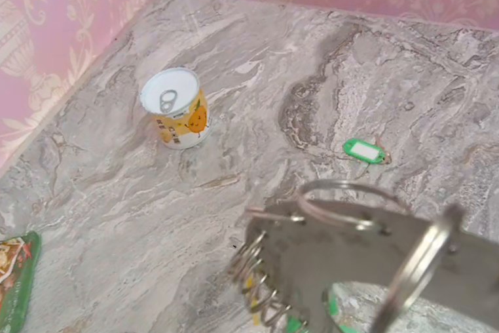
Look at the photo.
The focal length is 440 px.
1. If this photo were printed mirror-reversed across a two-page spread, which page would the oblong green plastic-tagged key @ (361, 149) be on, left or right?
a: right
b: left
b: left
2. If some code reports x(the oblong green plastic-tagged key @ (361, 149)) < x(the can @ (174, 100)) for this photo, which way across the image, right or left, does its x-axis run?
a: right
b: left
b: left
